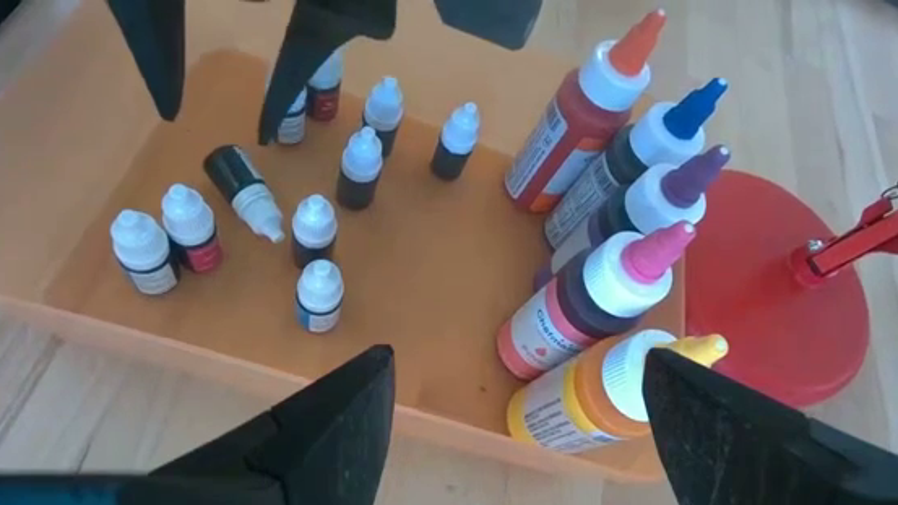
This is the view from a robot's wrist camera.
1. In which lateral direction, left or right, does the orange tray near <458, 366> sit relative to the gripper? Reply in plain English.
Left.
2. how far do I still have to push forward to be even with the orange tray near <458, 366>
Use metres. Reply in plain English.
0.122 metres along the approach axis.
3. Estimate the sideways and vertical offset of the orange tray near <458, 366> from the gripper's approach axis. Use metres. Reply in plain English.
You'd move 0.016 metres to the left and 0.063 metres down.
